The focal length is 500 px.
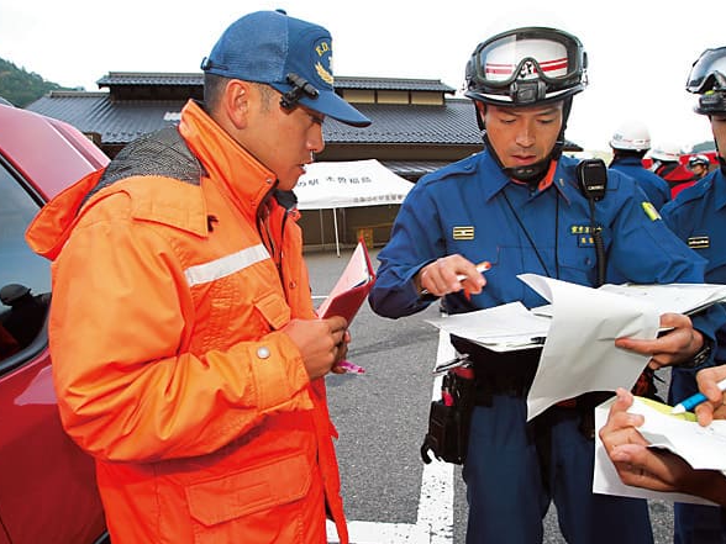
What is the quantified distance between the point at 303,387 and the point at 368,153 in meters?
18.6

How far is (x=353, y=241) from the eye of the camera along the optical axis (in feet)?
62.0

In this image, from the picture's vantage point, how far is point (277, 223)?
150 centimetres

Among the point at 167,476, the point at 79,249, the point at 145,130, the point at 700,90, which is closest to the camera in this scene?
the point at 79,249

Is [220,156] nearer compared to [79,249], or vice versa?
[79,249]

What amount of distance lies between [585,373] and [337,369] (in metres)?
0.71

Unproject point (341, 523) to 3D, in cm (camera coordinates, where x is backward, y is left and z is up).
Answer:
(-151, 7, -76)

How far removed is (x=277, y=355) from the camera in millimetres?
1097

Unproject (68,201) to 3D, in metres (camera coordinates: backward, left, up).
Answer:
(-1.16, 0.69, 0.17)

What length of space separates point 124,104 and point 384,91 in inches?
433

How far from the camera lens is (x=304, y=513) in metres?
1.28

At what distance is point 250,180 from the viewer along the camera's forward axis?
1286 millimetres

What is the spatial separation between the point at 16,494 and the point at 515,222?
5.40ft

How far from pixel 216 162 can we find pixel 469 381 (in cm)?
108

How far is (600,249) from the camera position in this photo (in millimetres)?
1667

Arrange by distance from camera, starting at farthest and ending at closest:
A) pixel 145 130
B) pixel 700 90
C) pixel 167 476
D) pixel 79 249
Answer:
pixel 145 130, pixel 700 90, pixel 167 476, pixel 79 249

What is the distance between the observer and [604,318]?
4.10 feet

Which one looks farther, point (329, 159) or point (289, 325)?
point (329, 159)

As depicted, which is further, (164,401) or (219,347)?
(219,347)

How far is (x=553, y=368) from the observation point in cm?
131

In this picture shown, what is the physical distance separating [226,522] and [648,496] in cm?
100

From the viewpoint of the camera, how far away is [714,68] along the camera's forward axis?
6.55ft

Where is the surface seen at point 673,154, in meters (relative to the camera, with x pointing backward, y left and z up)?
(-7.53, -4.60, 1.74)
